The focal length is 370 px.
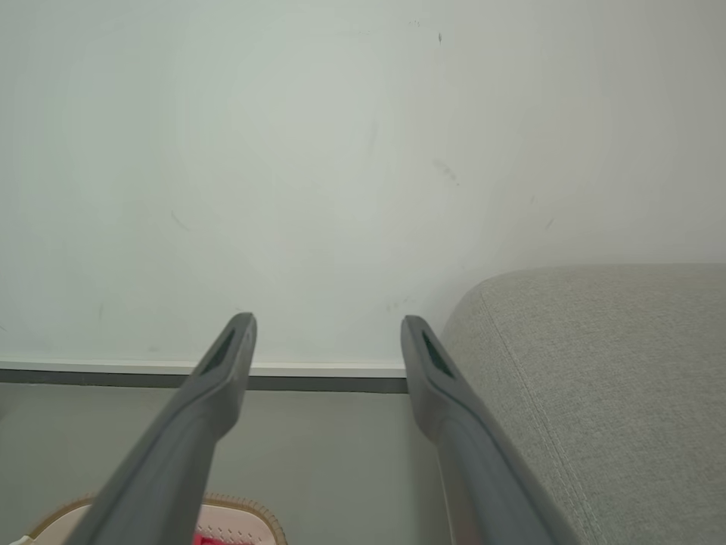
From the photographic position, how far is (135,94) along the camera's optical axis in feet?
1.684

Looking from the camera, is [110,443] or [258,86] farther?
[110,443]

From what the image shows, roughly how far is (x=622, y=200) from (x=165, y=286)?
0.753 m

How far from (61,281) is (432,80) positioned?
72.3cm

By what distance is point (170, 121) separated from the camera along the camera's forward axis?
529 millimetres

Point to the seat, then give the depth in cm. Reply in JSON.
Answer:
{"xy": [645, 378], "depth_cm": 28.1}

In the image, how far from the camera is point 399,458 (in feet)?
2.002

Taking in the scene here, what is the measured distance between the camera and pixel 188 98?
0.516 m

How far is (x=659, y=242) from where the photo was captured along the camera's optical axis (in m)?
0.596

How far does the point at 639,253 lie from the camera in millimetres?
605

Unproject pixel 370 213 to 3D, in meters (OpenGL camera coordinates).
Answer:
(0.008, 0.090, -0.585)

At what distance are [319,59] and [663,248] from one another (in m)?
0.584

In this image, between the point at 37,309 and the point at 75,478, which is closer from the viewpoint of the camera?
the point at 75,478

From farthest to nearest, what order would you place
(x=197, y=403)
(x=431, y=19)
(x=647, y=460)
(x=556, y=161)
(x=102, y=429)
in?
1. (x=102, y=429)
2. (x=556, y=161)
3. (x=431, y=19)
4. (x=647, y=460)
5. (x=197, y=403)

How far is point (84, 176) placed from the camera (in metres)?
0.562

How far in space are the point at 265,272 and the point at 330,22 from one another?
1.212 ft

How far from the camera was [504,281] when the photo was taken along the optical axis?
18.15 inches

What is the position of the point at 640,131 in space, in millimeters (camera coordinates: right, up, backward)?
(371, 189, -528)
